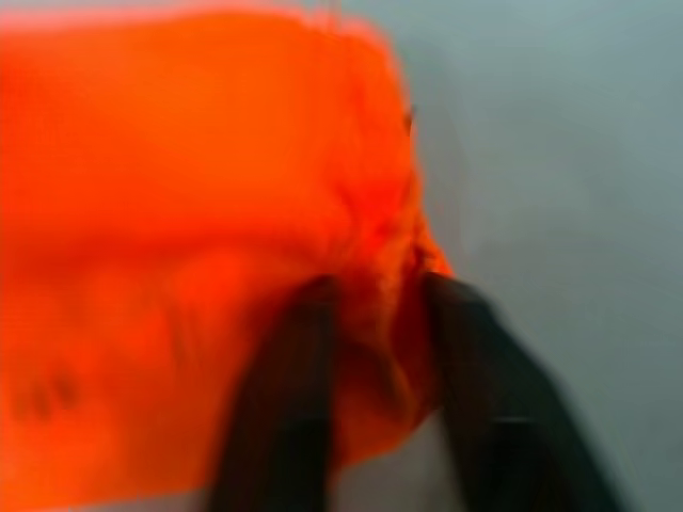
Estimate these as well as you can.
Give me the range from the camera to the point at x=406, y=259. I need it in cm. 9.4 cm
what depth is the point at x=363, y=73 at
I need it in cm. 11.4 cm
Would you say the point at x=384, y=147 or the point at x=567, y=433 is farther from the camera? the point at x=384, y=147
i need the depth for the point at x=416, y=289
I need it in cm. 9.2 cm
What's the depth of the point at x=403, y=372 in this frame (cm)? 8.5 cm
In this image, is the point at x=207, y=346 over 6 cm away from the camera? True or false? true
